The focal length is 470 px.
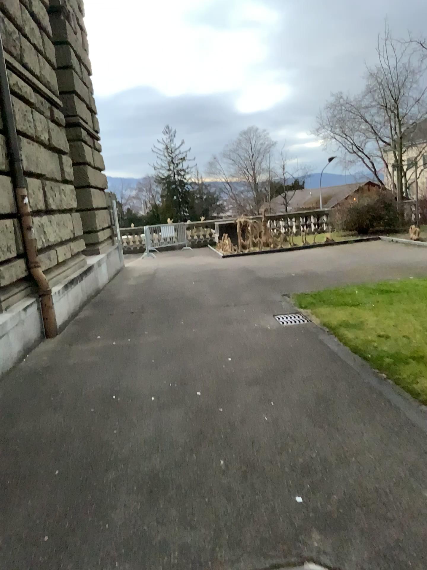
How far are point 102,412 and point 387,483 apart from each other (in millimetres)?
2143

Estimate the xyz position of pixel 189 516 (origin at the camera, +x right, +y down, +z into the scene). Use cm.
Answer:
(-12, 120, 240)

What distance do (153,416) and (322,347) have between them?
214 cm

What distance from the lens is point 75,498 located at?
2592 millimetres

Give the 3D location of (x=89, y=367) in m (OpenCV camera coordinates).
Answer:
(-1.25, 0.90, 4.80)

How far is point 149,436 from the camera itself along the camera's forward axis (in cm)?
328

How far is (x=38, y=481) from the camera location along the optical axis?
9.14ft

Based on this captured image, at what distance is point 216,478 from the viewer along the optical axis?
272 centimetres

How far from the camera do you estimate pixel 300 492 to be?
2.53 metres

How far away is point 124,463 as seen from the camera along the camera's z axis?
2.94 meters

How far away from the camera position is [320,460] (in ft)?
9.26

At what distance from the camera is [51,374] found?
467cm

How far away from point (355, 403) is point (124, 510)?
1908 mm

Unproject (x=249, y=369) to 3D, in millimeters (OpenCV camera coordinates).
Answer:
(346, 859, 4480)

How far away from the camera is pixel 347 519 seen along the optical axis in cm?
229

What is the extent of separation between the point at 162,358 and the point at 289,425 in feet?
6.45
